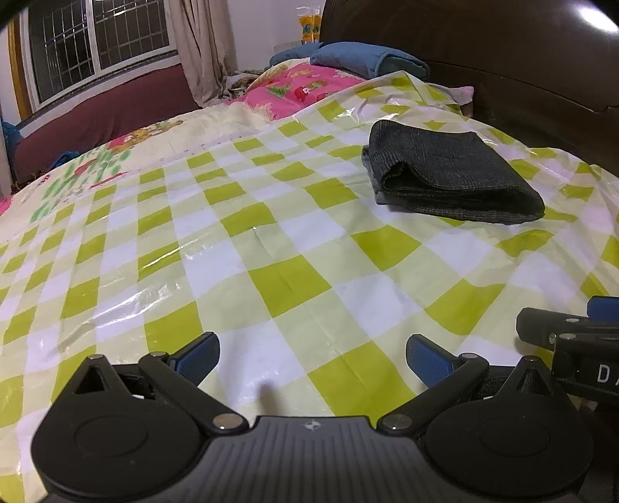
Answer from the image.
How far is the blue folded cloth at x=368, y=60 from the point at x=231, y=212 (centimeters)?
61.4 centimeters
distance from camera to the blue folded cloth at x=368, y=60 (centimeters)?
62.8 centimeters
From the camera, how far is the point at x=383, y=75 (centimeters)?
63.6 centimeters
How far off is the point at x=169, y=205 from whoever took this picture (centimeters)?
39.6 centimeters
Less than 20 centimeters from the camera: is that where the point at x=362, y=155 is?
no
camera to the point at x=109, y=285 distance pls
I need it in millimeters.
269 millimeters
